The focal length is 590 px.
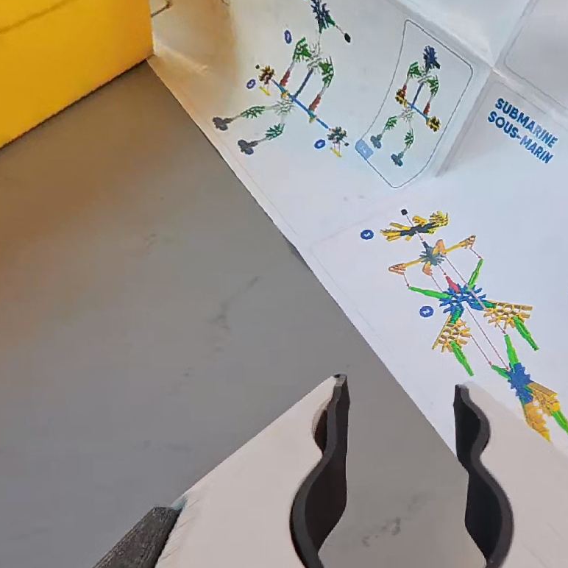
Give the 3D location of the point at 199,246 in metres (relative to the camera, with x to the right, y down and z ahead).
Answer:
(-0.038, -0.014, 0.323)

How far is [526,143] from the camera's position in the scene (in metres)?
0.31

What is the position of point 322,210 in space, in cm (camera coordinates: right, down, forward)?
(2.3, -3.6, 34.4)

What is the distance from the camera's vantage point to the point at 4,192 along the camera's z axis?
0.35 meters

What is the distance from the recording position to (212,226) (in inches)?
13.27

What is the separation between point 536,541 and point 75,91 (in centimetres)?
40.5

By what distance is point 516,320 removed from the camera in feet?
0.85

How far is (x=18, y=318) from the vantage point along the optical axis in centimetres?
28.0

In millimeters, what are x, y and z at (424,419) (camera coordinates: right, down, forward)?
(57, 55, 235)

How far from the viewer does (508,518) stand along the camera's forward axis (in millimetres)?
82

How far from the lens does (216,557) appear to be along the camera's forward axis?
0.08 meters

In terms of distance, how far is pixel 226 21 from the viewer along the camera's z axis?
1.513 ft

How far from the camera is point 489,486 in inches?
3.57
